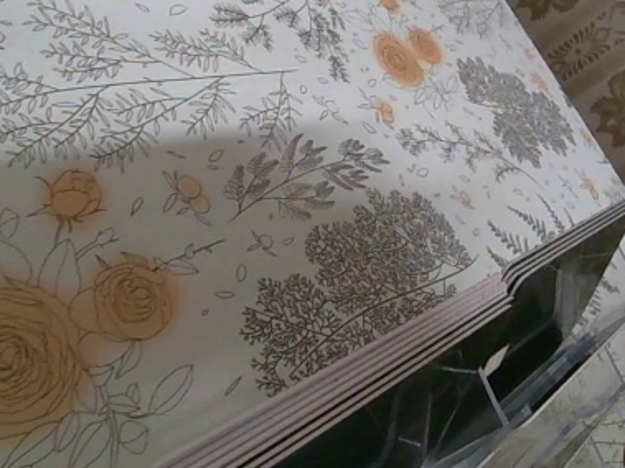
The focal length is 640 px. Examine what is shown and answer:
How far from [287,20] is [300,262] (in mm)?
143

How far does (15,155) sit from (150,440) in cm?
9.9

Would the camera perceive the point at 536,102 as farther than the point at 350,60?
Yes

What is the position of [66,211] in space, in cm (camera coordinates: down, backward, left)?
(-0.7, -20.5, 7.9)

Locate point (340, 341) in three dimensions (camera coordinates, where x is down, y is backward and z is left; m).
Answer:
(0.042, -0.253, -0.011)

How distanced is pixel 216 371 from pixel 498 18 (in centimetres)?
41.8

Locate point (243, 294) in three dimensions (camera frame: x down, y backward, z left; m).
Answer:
(0.021, -0.234, 0.025)

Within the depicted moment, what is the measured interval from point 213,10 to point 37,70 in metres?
0.10

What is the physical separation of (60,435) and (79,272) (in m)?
0.05

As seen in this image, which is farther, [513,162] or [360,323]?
[513,162]

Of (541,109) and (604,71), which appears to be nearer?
(541,109)

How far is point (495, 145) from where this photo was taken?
0.41 metres

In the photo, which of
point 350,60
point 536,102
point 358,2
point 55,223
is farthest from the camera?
point 536,102

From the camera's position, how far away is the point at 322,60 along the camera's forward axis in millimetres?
333

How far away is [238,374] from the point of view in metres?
0.22

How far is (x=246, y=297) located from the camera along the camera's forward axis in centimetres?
23.5

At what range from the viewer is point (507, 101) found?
1.482 ft

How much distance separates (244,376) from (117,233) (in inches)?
2.53

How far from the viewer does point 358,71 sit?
350 millimetres

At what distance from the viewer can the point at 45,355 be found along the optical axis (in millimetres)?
181

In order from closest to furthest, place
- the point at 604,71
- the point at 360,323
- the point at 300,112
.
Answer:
the point at 360,323 → the point at 300,112 → the point at 604,71

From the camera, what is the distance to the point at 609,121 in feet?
1.87

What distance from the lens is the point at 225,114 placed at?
0.27 meters
